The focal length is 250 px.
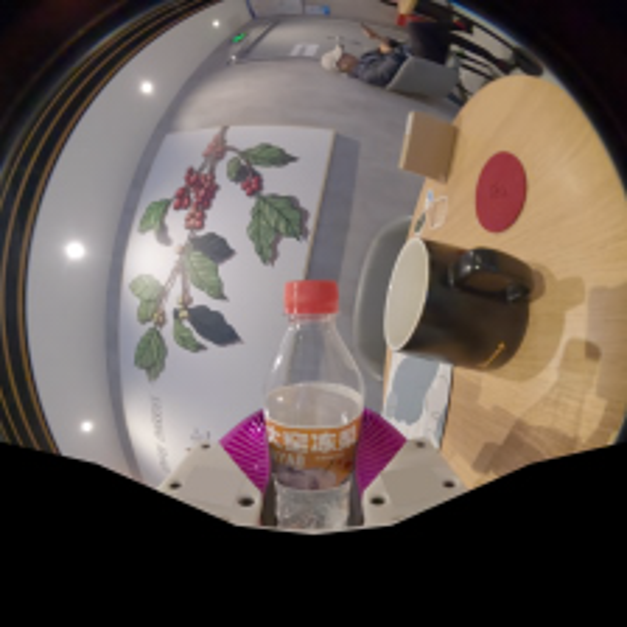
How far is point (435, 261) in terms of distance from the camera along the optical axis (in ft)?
0.466

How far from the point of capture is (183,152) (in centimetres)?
117.3

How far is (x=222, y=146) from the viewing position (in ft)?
3.815

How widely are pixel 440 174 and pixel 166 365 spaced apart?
1576 mm

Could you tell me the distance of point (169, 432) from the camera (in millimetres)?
1334

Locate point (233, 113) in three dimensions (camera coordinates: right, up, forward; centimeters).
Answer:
(-54.4, 135.2, 116.7)

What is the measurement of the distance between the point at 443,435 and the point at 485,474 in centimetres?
9.0

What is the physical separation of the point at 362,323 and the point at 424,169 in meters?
0.810

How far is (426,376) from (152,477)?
240.1cm

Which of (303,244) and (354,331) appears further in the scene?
(303,244)

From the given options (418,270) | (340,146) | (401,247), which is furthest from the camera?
(340,146)

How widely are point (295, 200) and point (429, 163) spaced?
39.13 inches

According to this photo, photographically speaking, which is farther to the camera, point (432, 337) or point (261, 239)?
point (261, 239)

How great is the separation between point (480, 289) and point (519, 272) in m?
0.035

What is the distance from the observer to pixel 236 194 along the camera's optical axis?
1.186 meters

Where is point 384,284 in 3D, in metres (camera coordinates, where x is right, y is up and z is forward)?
(0.309, 0.123, 1.031)

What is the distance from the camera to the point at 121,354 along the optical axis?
1.307m

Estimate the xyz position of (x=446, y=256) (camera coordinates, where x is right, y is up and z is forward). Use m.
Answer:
(0.090, 0.038, 0.147)

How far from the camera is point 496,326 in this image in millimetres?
137

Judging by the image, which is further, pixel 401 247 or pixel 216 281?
pixel 216 281

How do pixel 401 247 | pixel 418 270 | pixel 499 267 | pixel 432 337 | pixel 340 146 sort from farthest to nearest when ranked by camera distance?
pixel 340 146, pixel 401 247, pixel 418 270, pixel 432 337, pixel 499 267

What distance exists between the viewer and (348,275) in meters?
1.229

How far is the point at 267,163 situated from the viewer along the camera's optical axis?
3.825 ft
